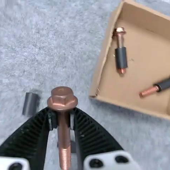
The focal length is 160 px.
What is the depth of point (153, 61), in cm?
27.4
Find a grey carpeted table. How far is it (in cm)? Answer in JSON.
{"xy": [2, 53], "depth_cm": 23.5}
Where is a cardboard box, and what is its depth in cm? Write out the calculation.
Location: (100, 74)
Opposite edges: (136, 110), (162, 14)
Apparent size = √((162 - 136)² + (110 - 14)²) = 99 px
Physical size ≈ 14.8 cm
Distance from the camera = focal length · physical size / apparent size = 160 · 14.8 / 99 = 23.9 cm
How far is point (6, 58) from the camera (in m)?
0.236
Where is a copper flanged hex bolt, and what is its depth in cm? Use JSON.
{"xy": [62, 100], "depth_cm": 11.9}
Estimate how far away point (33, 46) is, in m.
0.244
